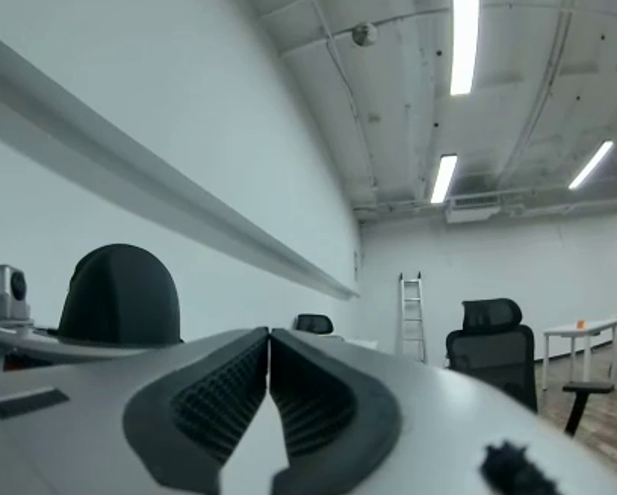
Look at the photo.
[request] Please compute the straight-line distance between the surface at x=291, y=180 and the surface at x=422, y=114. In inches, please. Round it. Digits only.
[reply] 89
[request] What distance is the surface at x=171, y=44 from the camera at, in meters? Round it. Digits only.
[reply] 0.57
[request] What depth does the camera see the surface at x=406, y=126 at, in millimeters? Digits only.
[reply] 2828
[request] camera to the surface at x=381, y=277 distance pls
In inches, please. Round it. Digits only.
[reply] 220
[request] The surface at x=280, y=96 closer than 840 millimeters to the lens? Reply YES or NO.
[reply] NO
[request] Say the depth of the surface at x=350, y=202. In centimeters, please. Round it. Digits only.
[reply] 471
